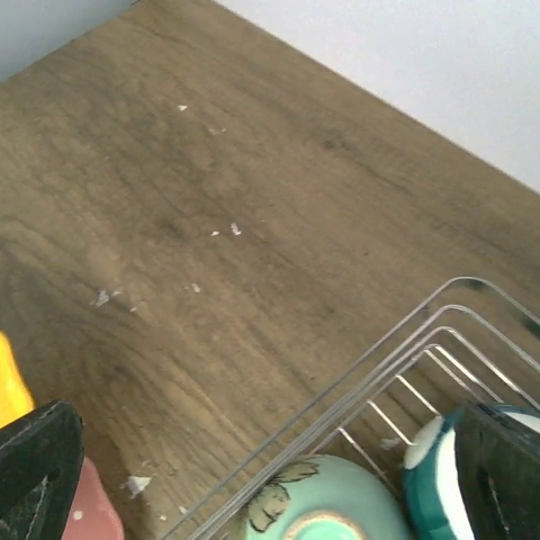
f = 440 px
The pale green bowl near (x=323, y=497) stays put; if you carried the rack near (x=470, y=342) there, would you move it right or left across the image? left
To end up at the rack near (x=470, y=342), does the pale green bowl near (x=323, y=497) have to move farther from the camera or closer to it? farther
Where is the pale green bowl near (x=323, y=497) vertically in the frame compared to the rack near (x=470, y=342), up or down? down
